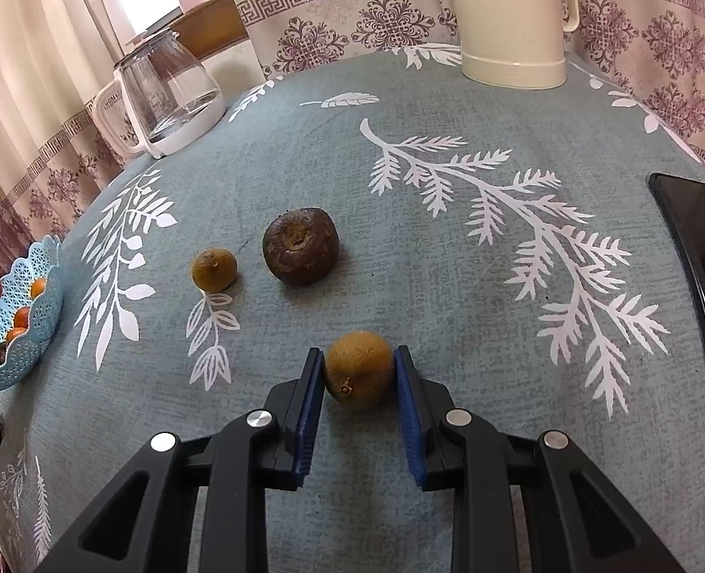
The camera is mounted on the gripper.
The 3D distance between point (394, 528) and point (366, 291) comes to 10.3 cm.
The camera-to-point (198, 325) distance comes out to 17.2 cm.
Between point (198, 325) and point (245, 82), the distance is 59.6 cm.
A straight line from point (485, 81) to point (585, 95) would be 10.9 cm long.
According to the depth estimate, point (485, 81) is 26.9 cm from the camera.
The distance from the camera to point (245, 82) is 54.7 cm.
